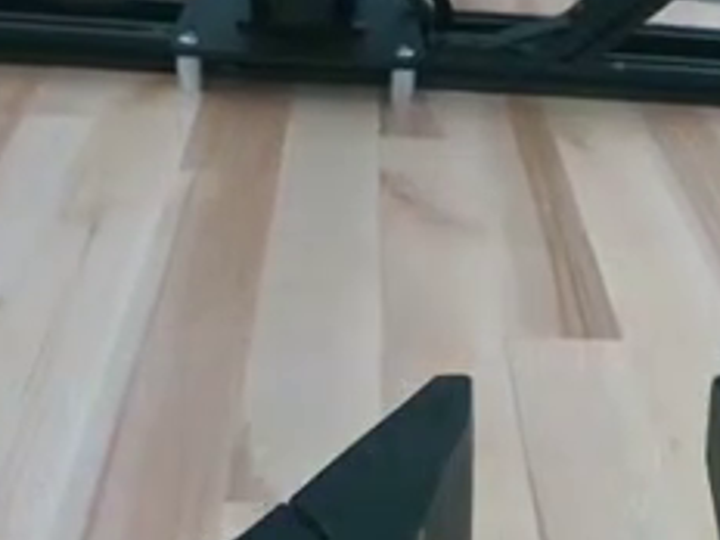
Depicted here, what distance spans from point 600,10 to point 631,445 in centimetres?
29.5

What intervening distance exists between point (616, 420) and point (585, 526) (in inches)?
1.90

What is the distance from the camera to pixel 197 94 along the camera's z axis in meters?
0.51

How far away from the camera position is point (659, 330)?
0.36 metres

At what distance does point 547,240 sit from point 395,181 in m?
0.07

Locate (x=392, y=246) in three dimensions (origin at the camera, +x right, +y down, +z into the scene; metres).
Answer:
(0.014, -0.009, 0.401)

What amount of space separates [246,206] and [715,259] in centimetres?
19.5

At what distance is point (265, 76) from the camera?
20.63 inches

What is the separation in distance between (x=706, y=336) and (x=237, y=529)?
0.18 meters

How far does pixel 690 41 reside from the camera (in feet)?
1.85

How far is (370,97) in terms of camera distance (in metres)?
0.52

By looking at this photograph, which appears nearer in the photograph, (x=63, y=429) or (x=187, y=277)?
(x=63, y=429)

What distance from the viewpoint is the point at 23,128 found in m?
0.47

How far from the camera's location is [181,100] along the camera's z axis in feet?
1.64

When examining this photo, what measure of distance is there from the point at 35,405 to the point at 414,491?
0.26 m

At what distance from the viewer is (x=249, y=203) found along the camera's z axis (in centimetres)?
42.4

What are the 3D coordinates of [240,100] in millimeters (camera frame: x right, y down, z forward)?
(-56, -83, 504)

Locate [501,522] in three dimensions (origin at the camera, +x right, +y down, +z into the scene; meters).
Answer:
(0.040, 0.071, 0.281)

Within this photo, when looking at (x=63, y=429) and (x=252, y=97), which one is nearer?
(x=63, y=429)

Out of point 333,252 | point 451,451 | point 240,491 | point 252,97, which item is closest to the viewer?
point 451,451

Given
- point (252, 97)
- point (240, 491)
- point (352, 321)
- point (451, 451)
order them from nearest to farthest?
point (451, 451) → point (240, 491) → point (352, 321) → point (252, 97)

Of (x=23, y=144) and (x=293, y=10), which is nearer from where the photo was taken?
(x=23, y=144)

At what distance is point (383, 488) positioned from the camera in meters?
0.08
